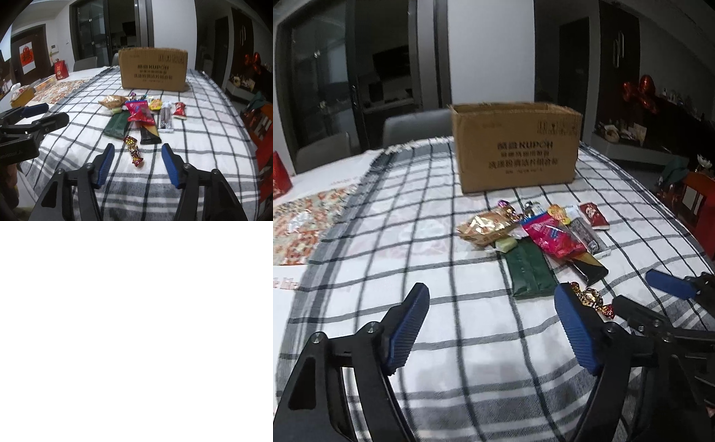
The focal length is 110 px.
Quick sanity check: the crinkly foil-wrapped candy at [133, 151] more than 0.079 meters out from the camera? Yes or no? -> Yes
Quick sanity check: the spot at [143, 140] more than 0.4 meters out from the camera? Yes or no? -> No
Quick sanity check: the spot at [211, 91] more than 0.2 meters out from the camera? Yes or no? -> Yes
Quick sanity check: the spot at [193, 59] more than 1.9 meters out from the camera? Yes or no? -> No
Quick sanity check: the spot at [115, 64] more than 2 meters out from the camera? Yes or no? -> No
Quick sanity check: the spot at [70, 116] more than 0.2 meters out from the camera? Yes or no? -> Yes
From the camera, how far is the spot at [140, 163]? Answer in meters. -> 0.166 meters
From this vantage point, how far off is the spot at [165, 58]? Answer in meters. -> 0.284 meters
